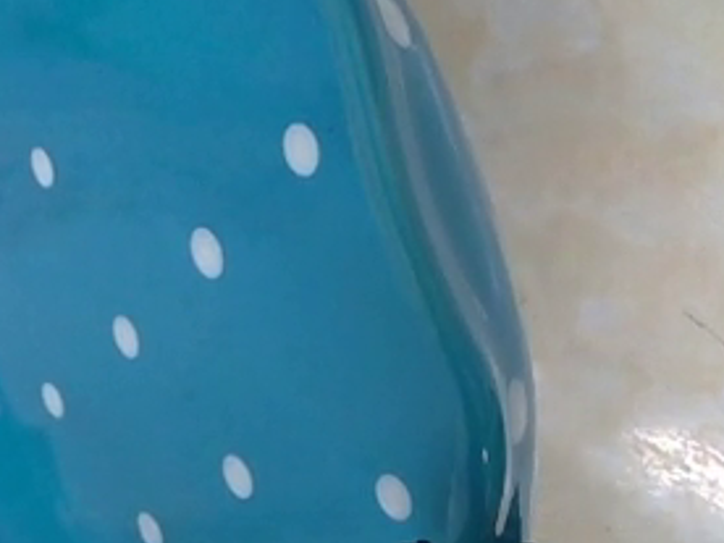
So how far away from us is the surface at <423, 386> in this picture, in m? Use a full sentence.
Relative to the camera, the surface at <423, 386> sits at a depth of 0.143 m.
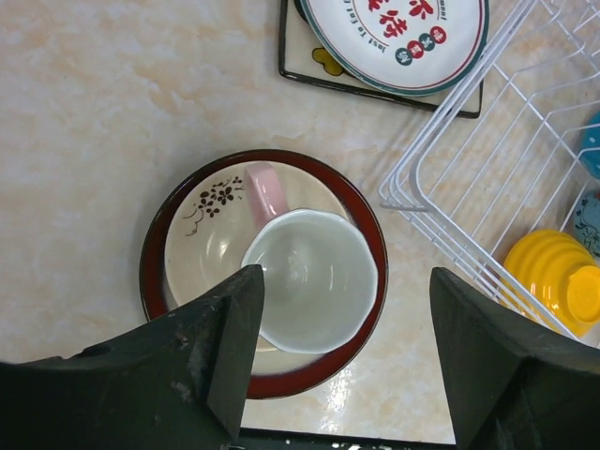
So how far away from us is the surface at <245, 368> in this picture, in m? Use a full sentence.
Relative to the camera, the surface at <245, 368> sits at a depth of 0.124 m.
